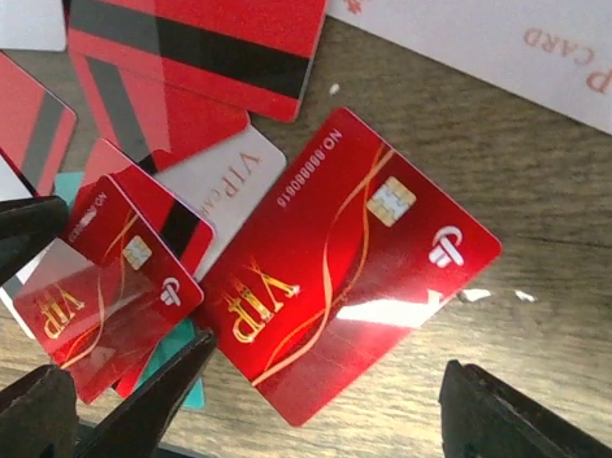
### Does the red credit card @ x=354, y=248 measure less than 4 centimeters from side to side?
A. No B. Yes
A

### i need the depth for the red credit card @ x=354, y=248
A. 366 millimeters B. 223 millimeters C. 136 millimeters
C

